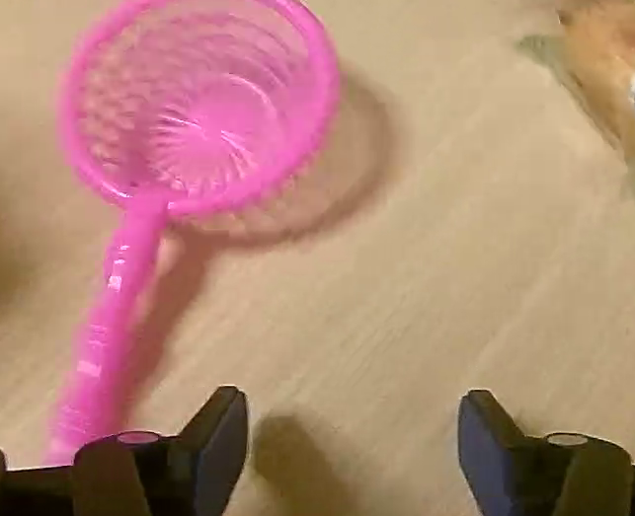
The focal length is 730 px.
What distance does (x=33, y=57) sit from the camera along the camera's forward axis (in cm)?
26.4

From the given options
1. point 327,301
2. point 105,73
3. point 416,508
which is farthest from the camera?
point 105,73

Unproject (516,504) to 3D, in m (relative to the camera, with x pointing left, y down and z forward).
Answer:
(-0.028, 0.035, 0.098)

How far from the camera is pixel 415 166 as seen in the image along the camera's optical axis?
0.239m

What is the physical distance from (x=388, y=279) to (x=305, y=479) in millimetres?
65

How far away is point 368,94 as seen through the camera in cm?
25.9

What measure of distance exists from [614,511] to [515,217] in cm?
15.9

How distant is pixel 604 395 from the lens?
194 mm

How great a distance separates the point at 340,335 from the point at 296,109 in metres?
0.075

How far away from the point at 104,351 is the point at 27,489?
0.098 metres

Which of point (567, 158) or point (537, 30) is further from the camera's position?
point (537, 30)

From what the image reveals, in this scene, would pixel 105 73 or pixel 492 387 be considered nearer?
pixel 492 387

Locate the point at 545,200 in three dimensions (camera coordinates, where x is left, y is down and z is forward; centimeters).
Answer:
(-7.5, -1.9, 23.4)

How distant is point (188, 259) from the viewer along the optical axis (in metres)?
0.214

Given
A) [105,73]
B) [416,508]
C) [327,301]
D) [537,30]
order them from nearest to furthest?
1. [416,508]
2. [327,301]
3. [105,73]
4. [537,30]

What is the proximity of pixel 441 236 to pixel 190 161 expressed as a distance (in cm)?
8.2

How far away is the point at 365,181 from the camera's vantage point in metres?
0.235

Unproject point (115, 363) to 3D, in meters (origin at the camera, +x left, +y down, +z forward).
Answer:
(0.053, 0.028, 0.187)

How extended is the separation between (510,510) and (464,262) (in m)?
0.125

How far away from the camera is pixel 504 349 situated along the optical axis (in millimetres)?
201

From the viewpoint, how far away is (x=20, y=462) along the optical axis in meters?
0.174

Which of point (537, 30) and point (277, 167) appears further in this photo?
point (537, 30)

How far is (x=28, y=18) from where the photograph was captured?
27.9 centimetres
